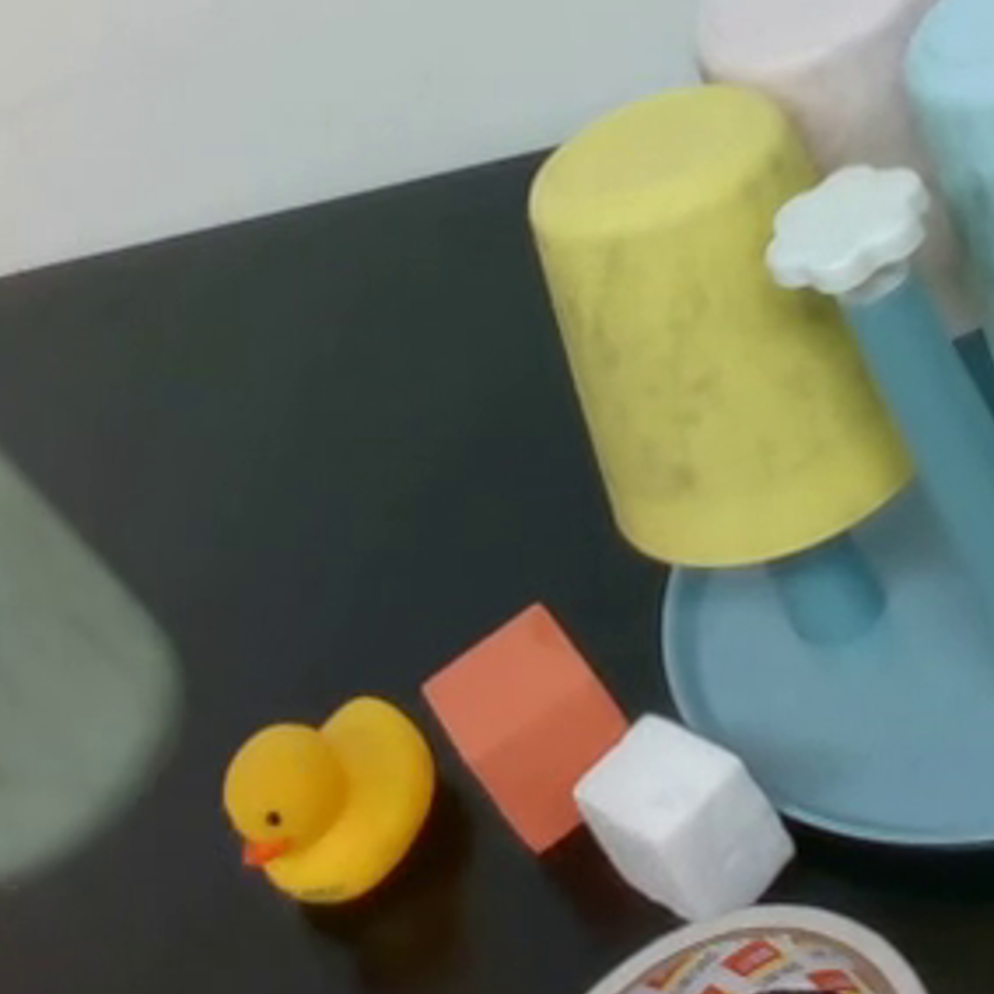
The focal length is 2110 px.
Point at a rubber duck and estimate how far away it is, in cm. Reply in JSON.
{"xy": [330, 806], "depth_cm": 46.4}
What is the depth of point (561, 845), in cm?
46.0
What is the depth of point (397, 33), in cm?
71.7
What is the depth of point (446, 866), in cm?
47.5
